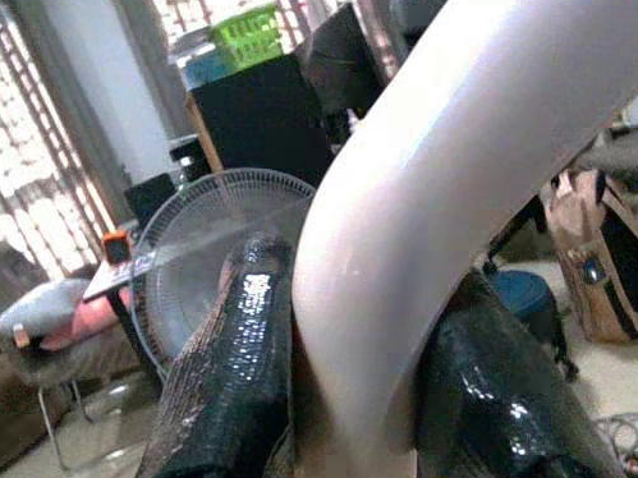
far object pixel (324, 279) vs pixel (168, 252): Pixel (168, 252).
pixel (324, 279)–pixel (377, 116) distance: 2 centimeters.
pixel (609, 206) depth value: 125 centimeters.
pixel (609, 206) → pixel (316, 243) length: 137 centimeters.
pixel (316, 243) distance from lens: 7 centimeters.
